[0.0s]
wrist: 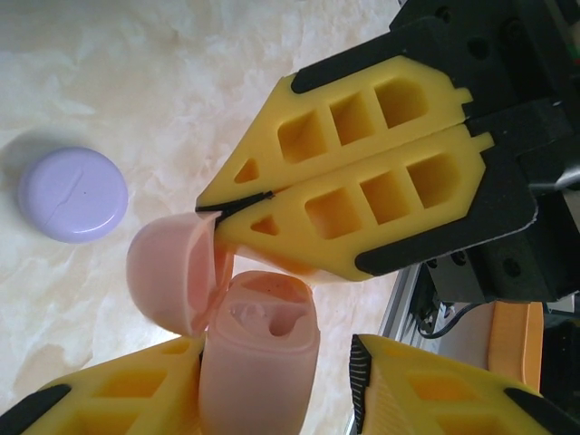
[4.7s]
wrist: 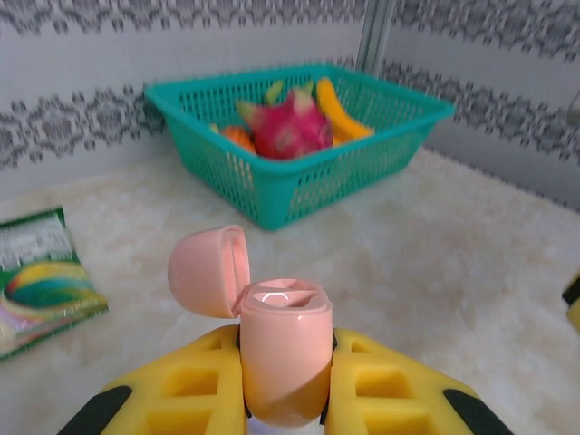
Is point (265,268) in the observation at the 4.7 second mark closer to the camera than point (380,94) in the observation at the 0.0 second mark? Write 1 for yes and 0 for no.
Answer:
0
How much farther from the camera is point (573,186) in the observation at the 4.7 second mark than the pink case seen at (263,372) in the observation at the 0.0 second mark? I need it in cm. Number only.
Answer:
49.5
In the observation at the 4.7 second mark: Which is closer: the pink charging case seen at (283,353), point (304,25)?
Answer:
pink charging case seen at (283,353)
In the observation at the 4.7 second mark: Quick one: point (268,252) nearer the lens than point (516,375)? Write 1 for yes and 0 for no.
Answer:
0
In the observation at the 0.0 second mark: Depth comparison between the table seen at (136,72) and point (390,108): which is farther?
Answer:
table seen at (136,72)
